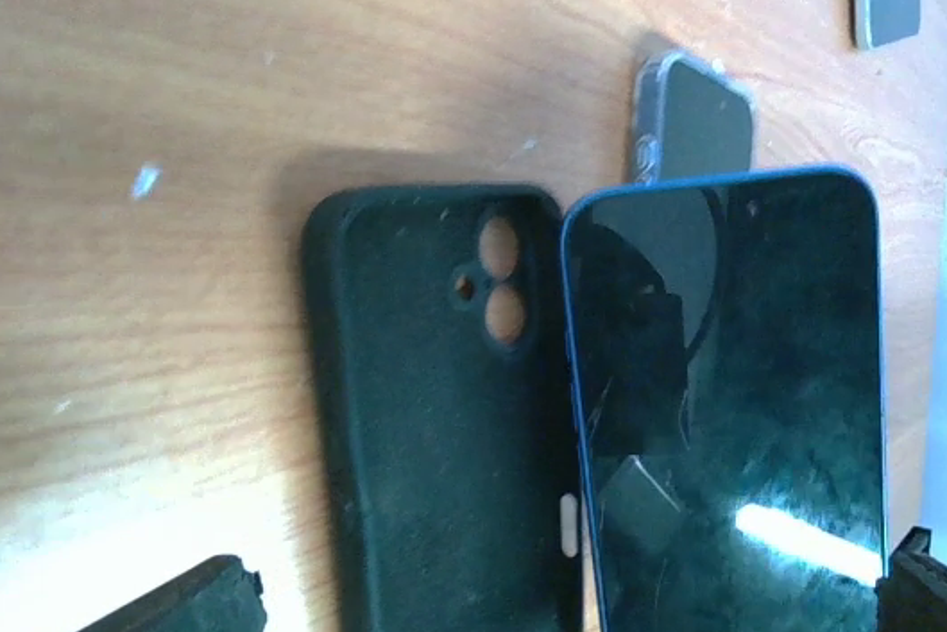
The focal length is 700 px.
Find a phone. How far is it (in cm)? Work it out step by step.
Pixel: (725, 326)
Endpoints: (585, 481), (884, 460)
Apparent size = √((884 − 585)² + (481 − 460)²) = 300 px
Real size ≈ 7.0 cm
Distance from the camera = focal length × real size ÷ apparent size = 700 × 7.0 ÷ 300 = 16.3 cm
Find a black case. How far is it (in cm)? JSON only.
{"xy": [446, 425], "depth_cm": 16.4}
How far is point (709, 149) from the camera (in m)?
0.249
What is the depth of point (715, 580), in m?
0.167
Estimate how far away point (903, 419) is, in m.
0.597
